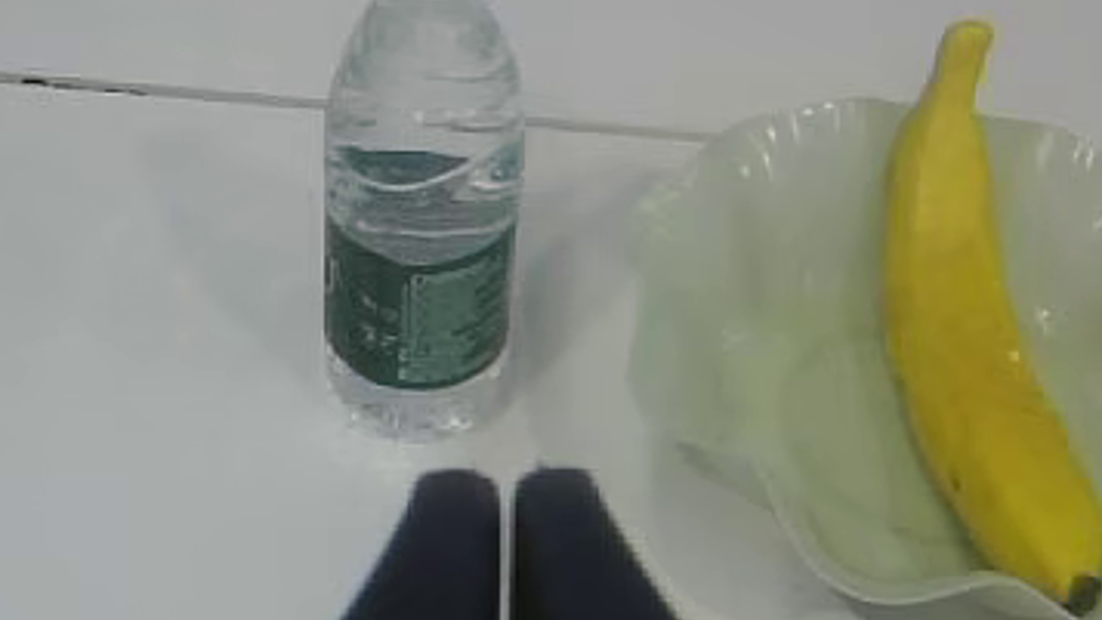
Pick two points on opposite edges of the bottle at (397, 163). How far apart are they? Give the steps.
True span: about 5.3 cm
Edges: (328, 163), (520, 163)
Span in the image = 520 - 328 = 192 px
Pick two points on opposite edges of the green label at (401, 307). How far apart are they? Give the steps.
True span: about 5.4 cm
Edges: (326, 304), (508, 313)
Span in the image = sqrt((508 - 326)^2 + (313 - 304)^2) = 182 px
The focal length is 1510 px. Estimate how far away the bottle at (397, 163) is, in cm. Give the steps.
Distance = focal length * true span / span in the image = 1510 * 5.3 / 192 = 41.7 cm
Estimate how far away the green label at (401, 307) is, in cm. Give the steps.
Distance = focal length * true span / span in the image = 1510 * 5.4 / 182 = 44.8 cm
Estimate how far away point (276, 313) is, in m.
0.52
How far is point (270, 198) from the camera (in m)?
0.56
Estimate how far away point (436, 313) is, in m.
0.43
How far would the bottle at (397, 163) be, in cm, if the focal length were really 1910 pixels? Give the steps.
Distance = focal length * true span / span in the image = 1910 * 5.3 / 192 = 52.7 cm
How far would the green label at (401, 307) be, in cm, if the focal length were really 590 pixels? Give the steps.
Distance = focal length * true span / span in the image = 590 * 5.4 / 182 = 17.5 cm
